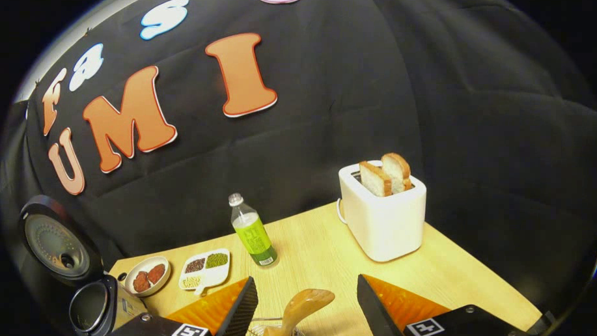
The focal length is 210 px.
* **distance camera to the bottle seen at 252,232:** 41 cm
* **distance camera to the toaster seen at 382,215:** 31 cm
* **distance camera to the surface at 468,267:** 25 cm
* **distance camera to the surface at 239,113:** 57 cm
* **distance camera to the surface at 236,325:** 8 cm
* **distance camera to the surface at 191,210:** 63 cm
